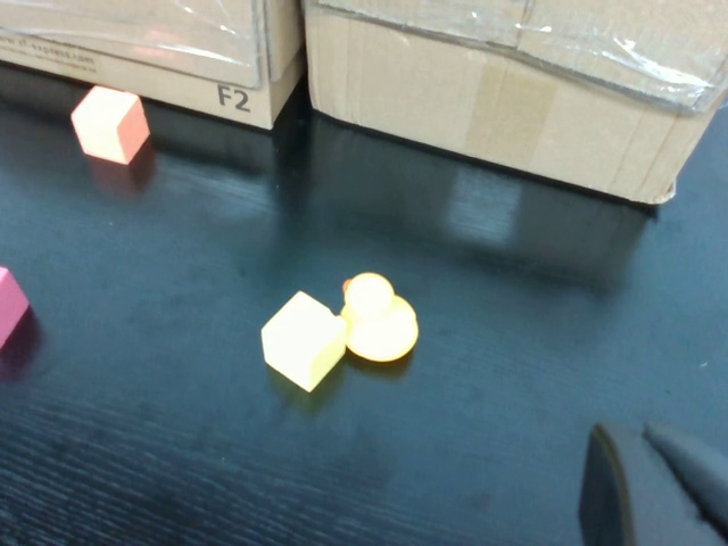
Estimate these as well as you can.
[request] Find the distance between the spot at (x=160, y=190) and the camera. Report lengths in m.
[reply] 0.496
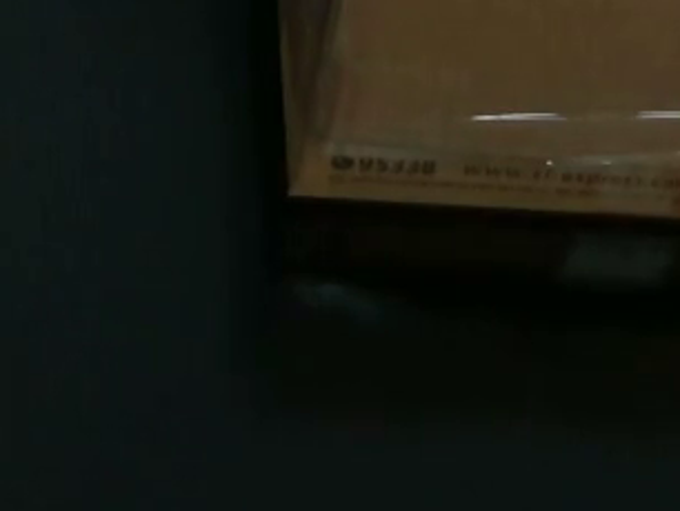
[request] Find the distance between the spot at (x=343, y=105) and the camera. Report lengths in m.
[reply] 0.477
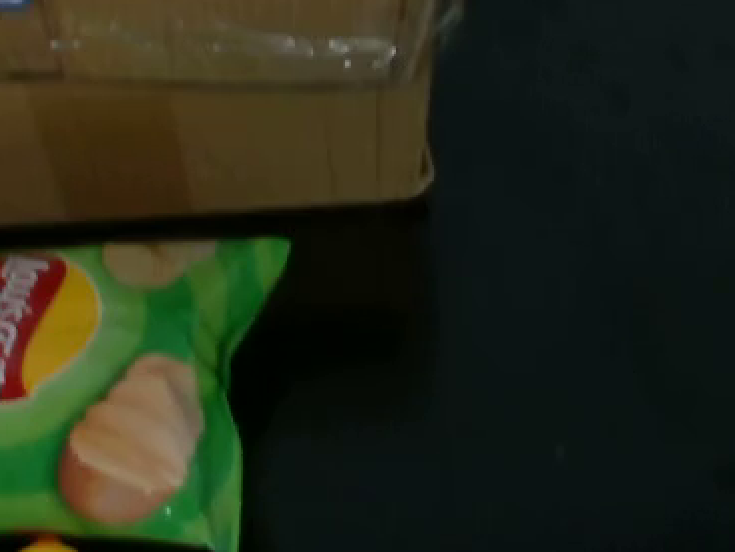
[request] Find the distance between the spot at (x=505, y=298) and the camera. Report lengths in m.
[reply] 0.506
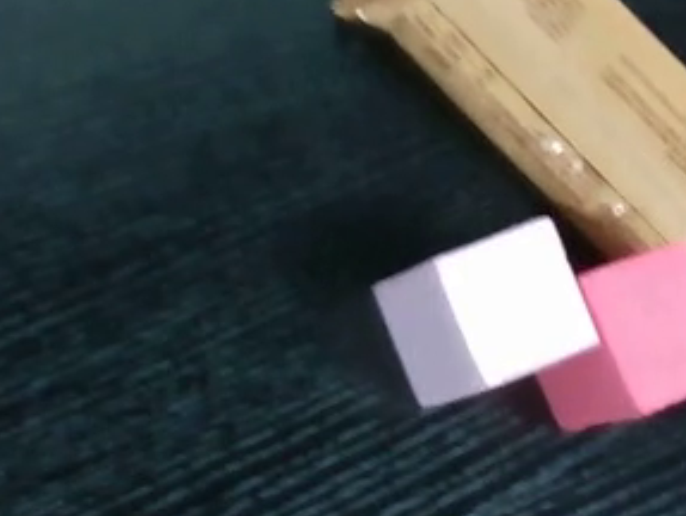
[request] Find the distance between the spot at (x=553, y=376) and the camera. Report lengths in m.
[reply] 0.401
